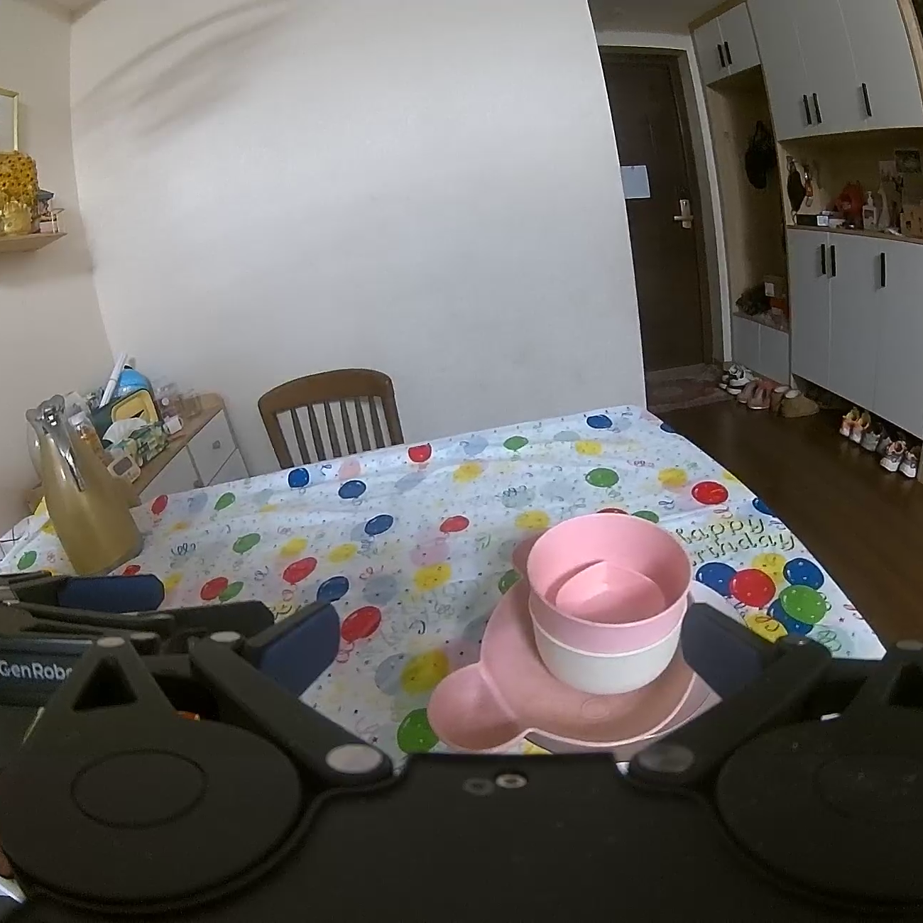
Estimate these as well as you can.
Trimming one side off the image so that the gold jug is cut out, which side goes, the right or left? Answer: left
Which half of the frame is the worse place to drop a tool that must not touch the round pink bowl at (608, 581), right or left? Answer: right
